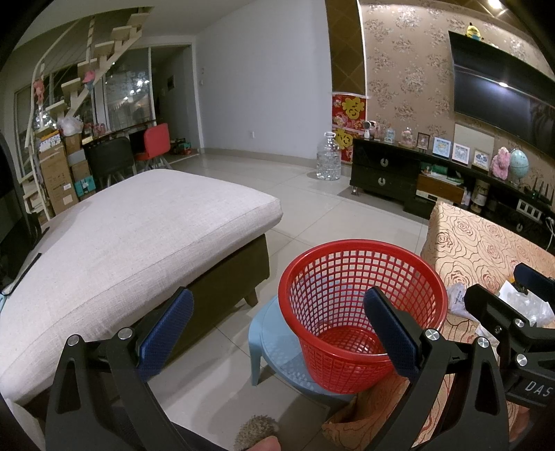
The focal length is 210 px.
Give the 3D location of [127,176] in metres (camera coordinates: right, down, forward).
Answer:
(-1.552, -0.566, 1.771)

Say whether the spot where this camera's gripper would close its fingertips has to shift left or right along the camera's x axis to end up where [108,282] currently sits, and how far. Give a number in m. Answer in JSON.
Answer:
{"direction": "left", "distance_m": 0.294}

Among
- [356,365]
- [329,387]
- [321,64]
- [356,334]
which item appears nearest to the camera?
[356,365]

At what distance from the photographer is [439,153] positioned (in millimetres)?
1035

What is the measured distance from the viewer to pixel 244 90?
7.505ft

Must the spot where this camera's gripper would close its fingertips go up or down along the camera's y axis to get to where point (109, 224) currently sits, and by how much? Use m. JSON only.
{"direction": "up", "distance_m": 0.051}

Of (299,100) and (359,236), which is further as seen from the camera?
(299,100)

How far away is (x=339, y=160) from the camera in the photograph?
1.782 meters

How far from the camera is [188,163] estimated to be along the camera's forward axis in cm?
280.9

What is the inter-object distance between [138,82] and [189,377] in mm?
3595

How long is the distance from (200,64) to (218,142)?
4.718 ft

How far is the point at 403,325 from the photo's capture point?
0.230 feet

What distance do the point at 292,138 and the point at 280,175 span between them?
0.533 m

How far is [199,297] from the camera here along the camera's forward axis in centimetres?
47.0

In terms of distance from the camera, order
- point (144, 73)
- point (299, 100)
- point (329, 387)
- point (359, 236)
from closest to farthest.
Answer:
point (329, 387), point (359, 236), point (299, 100), point (144, 73)

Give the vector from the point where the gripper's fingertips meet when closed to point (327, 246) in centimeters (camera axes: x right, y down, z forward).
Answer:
(7.6, -1.2, 18.5)

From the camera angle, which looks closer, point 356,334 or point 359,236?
point 356,334

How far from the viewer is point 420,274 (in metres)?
0.247

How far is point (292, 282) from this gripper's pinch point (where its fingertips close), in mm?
140

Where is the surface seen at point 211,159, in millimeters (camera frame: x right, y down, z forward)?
(-963, -1038, 2884)

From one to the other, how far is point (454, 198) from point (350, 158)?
3.403 feet

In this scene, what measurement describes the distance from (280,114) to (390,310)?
8.116ft

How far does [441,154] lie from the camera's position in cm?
102.5

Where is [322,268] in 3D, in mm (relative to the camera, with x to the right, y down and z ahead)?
(70, 59, 327)

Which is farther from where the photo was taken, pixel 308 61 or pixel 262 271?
pixel 308 61

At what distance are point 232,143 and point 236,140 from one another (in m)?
0.088

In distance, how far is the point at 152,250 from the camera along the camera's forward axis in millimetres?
361
